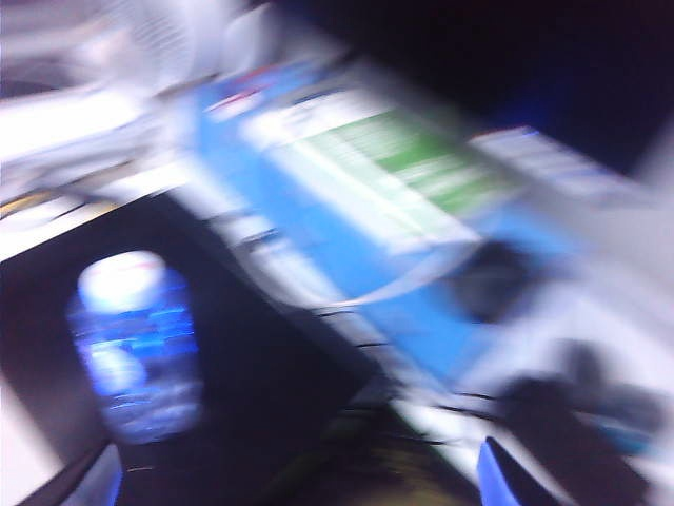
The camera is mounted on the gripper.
**Question:** Are the camera and pixel x=463, y=456 separated by more than 90 cm?
**Answer:** no

**Question:** Are the camera and pixel x=133, y=106 separated by more than 54 cm?
**Answer:** yes

**Question:** Are the camera and pixel x=191, y=233 separated by more than 20 cm?
**Answer:** yes

**Question:** Are the camera and pixel x=348, y=78 separated by more than 40 cm?
**Answer:** yes

**Question:** Are the camera and pixel x=395, y=376 separated by more than 20 cm?
**Answer:** yes

**Question:** Are the camera and pixel x=7, y=197 separated by more than 90 cm?
**Answer:** no

**Question:** What distance is there between pixel x=133, y=106 and pixel x=348, y=78? Roughly is fine. Tell me briefly.
**Answer:** I'd say 33 cm.

**Question:** Could you estimate how far pixel x=596, y=300 is from the camera? Roughly is fine. Tell me briefly.
**Answer:** Around 55 cm.

